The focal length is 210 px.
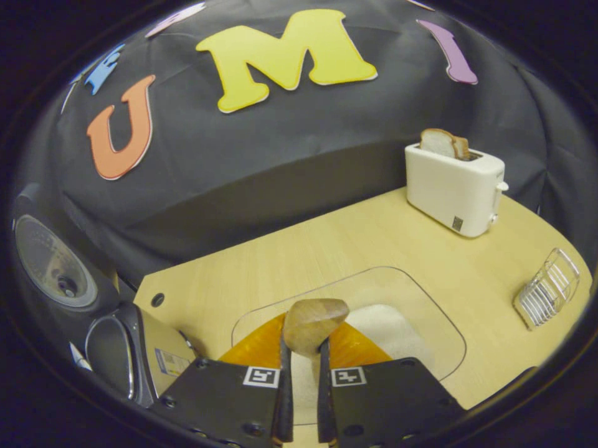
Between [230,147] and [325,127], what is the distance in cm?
21.7

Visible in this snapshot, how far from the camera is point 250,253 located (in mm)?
486

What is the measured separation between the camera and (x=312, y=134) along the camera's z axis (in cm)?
41.9

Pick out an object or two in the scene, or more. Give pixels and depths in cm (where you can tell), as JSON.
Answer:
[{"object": "wooden spoon", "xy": [314, 325], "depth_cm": 8.4}, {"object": "white toaster", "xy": [455, 186], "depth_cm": 30.3}, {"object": "cooker", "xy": [112, 348]}, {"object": "wire rack", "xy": [548, 286]}]

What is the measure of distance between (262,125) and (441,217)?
454 mm

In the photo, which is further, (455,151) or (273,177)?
(273,177)

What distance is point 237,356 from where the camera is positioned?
7.3 centimetres

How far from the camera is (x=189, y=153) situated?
0.422m

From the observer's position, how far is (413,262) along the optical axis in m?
0.324

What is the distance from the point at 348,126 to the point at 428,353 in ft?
1.640

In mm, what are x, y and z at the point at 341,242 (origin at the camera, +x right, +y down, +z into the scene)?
(91, 43, 432)

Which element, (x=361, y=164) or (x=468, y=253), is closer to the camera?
(x=468, y=253)

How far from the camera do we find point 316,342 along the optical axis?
8.8 cm

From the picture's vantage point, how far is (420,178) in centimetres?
39.7

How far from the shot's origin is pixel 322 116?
0.394m

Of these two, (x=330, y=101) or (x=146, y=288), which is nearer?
(x=330, y=101)

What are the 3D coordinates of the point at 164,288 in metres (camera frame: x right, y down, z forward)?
(-0.376, 0.192, 0.454)

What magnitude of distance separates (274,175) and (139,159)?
0.387 metres
